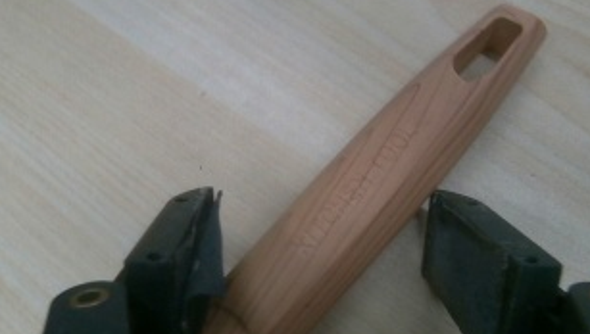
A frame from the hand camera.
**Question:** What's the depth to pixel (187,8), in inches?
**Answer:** 5.7 inches

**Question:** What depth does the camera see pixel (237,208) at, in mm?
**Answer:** 125 millimetres

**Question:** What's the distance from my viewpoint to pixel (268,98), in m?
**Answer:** 0.132 metres

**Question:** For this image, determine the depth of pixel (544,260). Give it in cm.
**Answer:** 6.4 centimetres

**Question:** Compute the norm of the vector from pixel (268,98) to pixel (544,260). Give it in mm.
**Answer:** 90 millimetres

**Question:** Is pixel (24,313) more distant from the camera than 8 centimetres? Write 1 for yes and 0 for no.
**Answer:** 1

